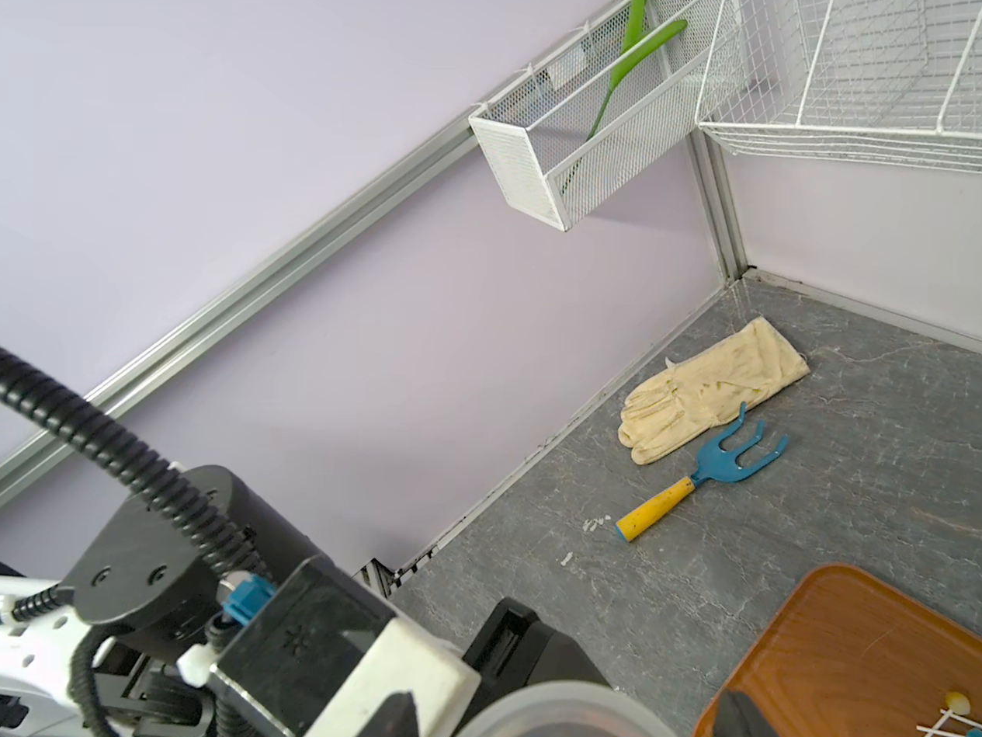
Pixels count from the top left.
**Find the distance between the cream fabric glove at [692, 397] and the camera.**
69.5 centimetres.

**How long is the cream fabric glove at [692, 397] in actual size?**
24.4 centimetres.

